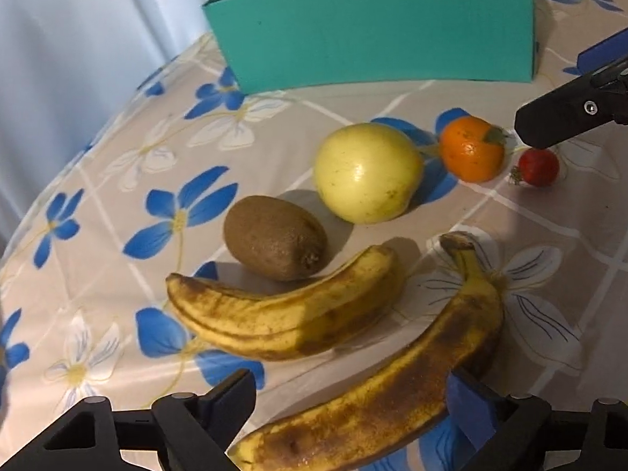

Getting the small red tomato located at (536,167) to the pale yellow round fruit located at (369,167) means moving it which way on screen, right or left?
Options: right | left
left
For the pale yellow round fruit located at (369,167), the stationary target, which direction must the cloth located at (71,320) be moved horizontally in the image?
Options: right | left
right
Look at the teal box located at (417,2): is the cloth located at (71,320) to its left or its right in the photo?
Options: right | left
left
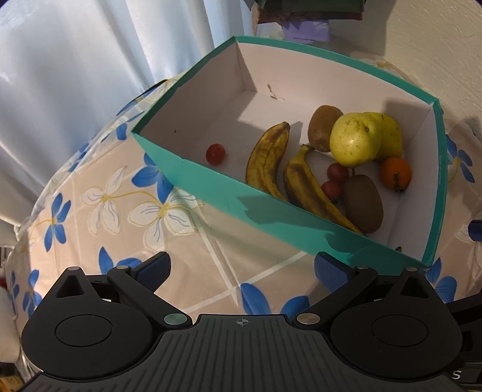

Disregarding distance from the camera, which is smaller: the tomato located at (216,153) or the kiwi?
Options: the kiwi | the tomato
the tomato
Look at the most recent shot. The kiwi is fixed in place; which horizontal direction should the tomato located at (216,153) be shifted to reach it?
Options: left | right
right
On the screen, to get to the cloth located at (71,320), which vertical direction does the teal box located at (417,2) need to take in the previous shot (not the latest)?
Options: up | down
down
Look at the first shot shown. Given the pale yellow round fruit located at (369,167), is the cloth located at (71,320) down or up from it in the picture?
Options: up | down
down
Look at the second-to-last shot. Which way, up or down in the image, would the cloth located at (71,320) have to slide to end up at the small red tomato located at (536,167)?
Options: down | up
up
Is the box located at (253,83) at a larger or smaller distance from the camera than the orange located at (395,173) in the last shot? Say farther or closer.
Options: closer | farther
farther
